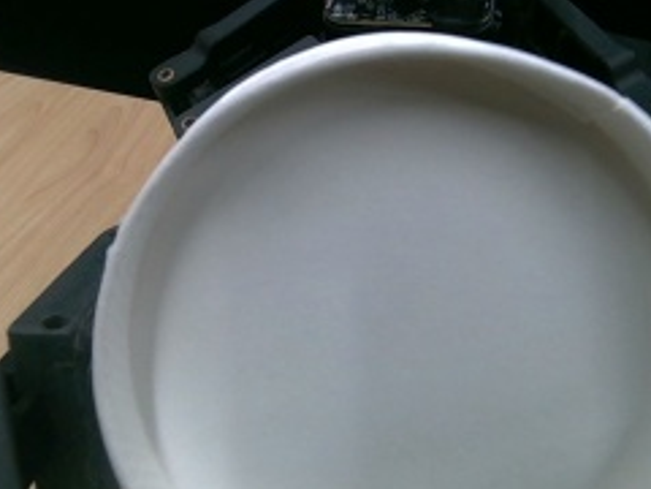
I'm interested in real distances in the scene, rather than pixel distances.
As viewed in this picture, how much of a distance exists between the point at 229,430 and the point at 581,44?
5.29 inches

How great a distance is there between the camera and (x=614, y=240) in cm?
7.1

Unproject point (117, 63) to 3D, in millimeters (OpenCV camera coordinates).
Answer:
(-394, -342, 1094)

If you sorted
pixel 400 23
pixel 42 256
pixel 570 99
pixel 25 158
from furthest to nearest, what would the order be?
pixel 25 158 > pixel 42 256 > pixel 400 23 > pixel 570 99

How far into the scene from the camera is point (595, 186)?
0.07m

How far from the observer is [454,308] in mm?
74

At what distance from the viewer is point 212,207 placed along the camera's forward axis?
0.07m

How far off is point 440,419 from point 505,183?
31 mm

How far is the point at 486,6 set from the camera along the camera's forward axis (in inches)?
6.33

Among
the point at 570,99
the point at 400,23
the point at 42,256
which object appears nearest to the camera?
the point at 570,99

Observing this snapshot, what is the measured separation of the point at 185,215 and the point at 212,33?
113 millimetres

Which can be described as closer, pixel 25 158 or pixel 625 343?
pixel 625 343

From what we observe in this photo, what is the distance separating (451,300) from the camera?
0.242 ft

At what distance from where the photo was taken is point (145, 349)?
74 millimetres

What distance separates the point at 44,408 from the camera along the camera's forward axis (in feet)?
0.24

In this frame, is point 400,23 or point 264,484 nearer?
point 264,484

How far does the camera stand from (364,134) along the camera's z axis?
74 millimetres

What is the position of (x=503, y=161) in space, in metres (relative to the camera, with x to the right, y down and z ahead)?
(0.022, -0.010, 0.073)

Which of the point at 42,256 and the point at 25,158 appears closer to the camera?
the point at 42,256

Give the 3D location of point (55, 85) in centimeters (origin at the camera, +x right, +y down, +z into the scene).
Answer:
(-24.7, -14.5, 52.6)

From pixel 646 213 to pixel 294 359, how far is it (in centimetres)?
4.7

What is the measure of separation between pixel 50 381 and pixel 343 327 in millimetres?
36
